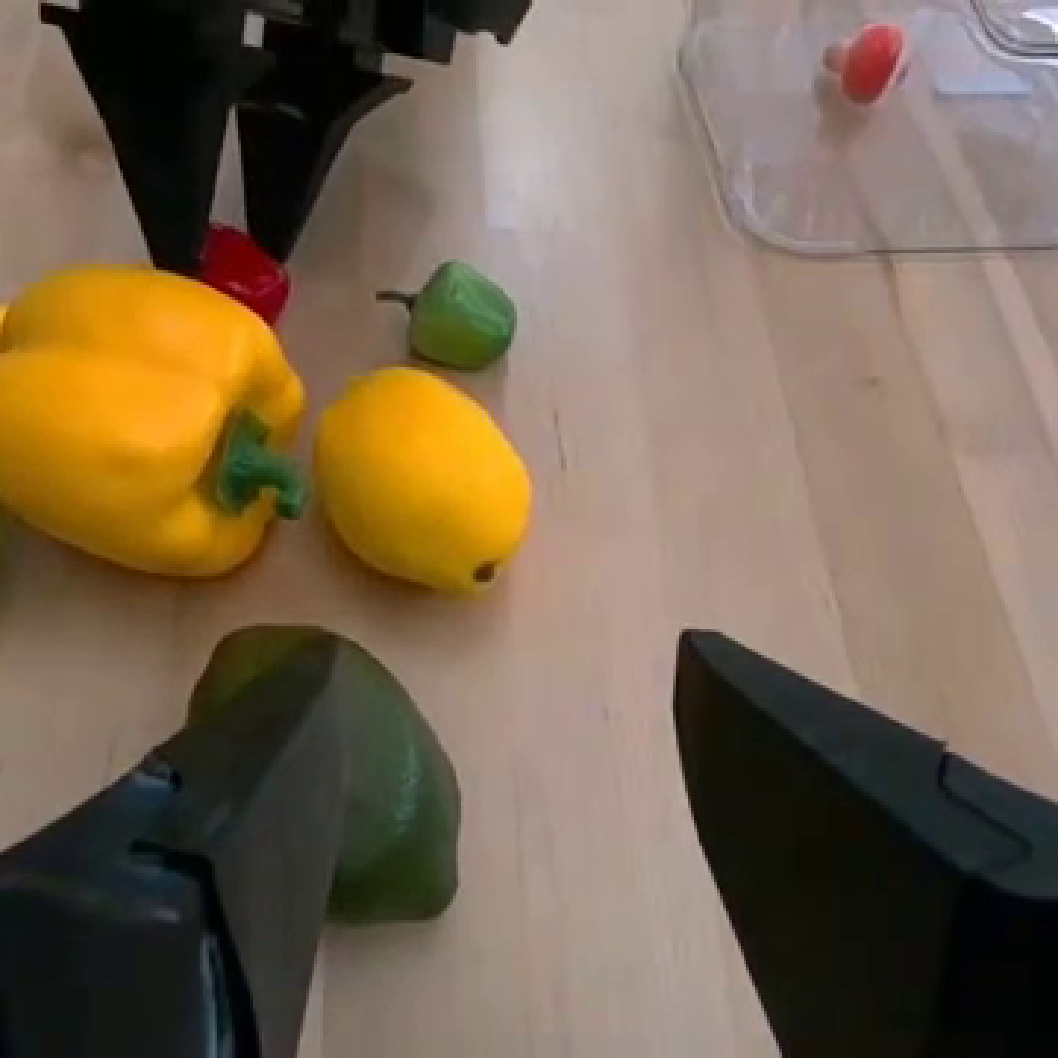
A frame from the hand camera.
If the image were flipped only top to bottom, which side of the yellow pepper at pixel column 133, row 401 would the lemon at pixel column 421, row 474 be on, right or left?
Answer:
right
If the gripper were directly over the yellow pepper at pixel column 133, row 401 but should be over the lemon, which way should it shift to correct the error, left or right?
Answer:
right
